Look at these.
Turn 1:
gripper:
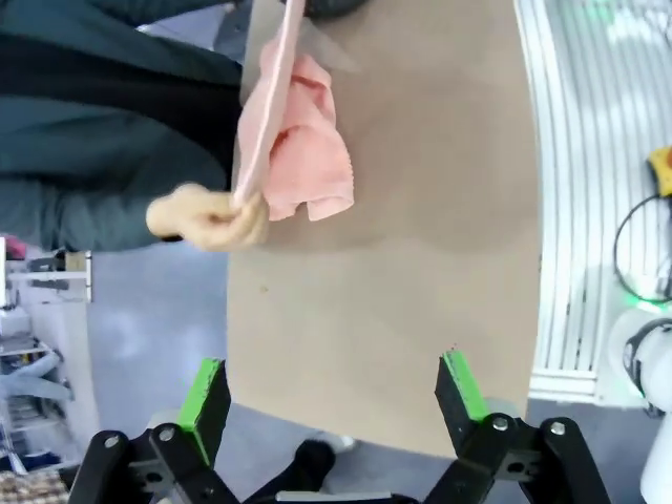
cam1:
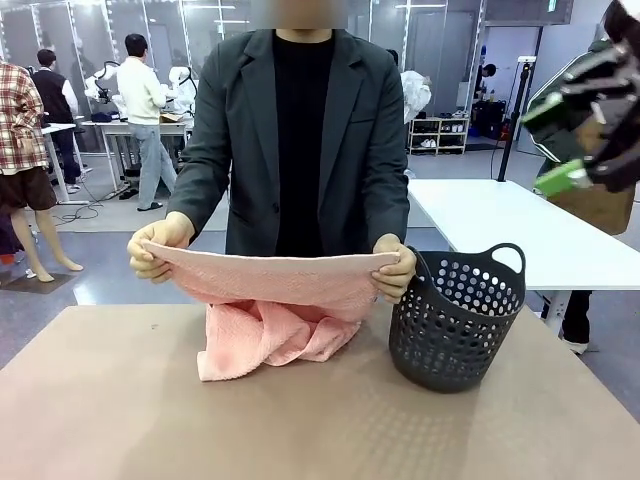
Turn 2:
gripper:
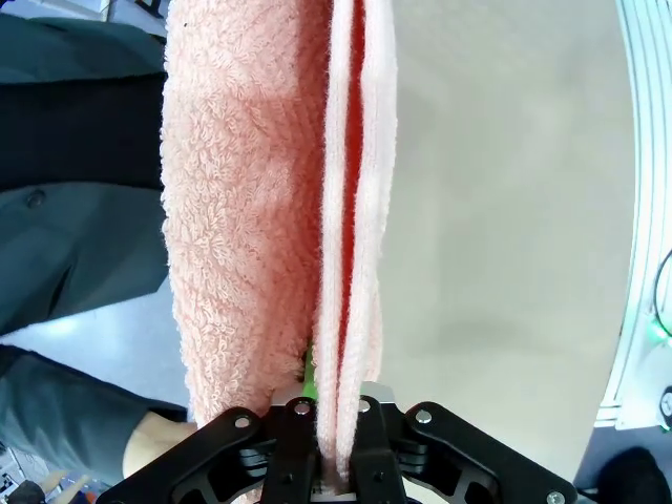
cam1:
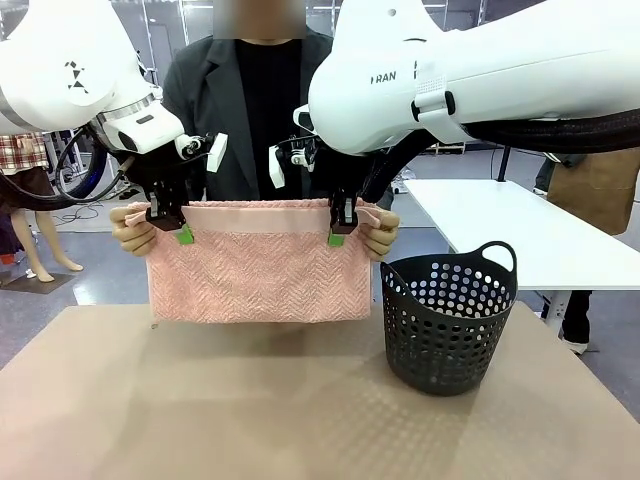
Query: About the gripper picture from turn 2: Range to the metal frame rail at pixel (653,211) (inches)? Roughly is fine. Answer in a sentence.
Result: The distance from the camera to the metal frame rail at pixel (653,211) is 19 inches.
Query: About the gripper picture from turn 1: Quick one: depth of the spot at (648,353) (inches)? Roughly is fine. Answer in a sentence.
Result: The z-distance from the camera to the spot at (648,353) is 15 inches.
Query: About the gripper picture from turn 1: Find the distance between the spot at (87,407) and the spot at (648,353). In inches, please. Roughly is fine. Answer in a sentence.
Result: Between the spot at (87,407) and the spot at (648,353), the distance is 159 inches.
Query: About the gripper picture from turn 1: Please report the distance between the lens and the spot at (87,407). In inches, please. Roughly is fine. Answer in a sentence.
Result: The spot at (87,407) appears at a camera distance of 116 inches.
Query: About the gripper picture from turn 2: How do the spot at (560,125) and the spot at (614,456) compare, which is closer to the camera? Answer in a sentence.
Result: Weighing the spot at (560,125) against the spot at (614,456) for camera distance, the nearer is the spot at (560,125).
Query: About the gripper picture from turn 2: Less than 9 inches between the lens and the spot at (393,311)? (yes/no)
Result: No.
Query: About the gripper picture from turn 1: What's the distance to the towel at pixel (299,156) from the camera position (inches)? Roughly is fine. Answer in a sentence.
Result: The towel at pixel (299,156) has a depth from the camera of 25 inches.
